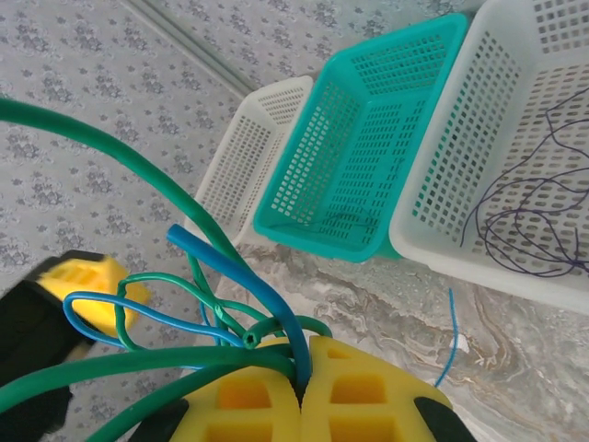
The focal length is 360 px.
[INFO] pixel (507, 395) distance from viewpoint: 342 millimeters
[INFO] lens-to-pixel (397, 270) distance: 485 millimeters
[INFO] spatial distance pixel (115, 399) to pixel (507, 395): 705 millimeters
[INFO] lens-to-pixel (306, 398) distance: 63 millimeters
[INFO] pixel (413, 330) camera depth: 433 millimeters
